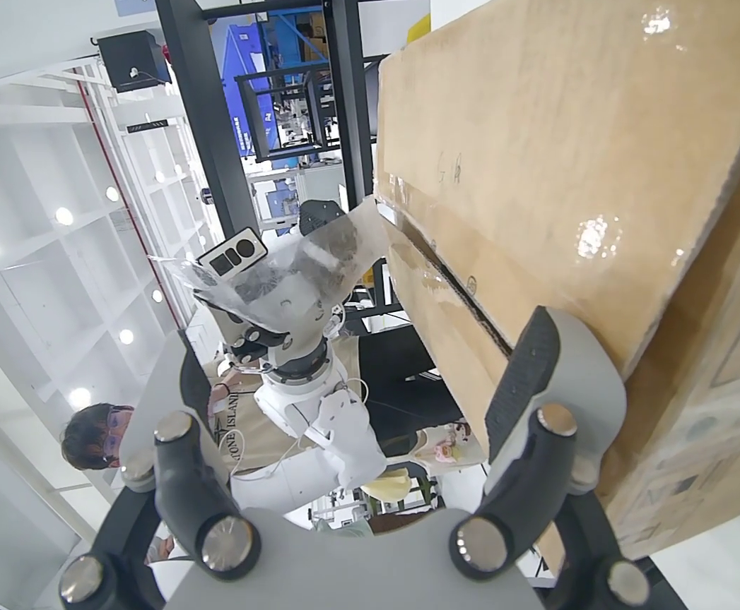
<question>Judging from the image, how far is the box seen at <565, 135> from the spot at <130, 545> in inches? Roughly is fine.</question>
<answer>6 in</answer>
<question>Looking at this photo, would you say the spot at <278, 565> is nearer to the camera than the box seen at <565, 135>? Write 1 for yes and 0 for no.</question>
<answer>1</answer>
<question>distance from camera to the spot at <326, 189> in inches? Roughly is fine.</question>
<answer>132 in</answer>
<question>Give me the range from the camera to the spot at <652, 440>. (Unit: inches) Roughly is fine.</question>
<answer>3 in</answer>
